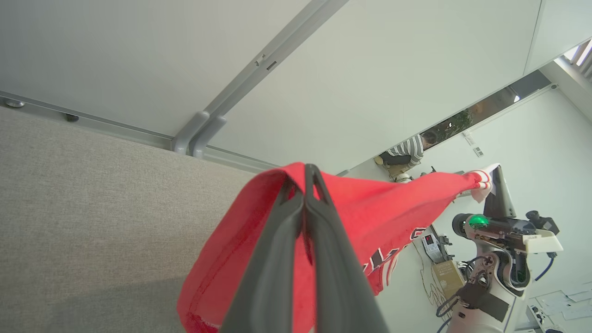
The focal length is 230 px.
line length the surface at 96,280 to the surface at 392,144 = 1.210 meters
the surface at 536,157 behind the surface at 397,134 (depth) = 1.550 meters
the surface at 392,144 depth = 1.179 meters
more distant of the surface at 414,145 / the surface at 406,99 = the surface at 414,145
